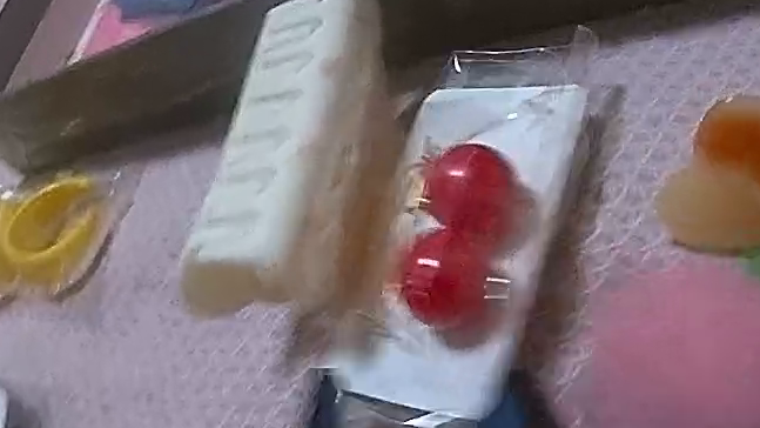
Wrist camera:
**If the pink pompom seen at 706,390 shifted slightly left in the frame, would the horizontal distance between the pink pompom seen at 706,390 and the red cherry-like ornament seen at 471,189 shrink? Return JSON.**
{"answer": "yes"}

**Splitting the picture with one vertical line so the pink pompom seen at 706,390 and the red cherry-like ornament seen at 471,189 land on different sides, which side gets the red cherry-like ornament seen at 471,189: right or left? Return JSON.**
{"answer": "left"}

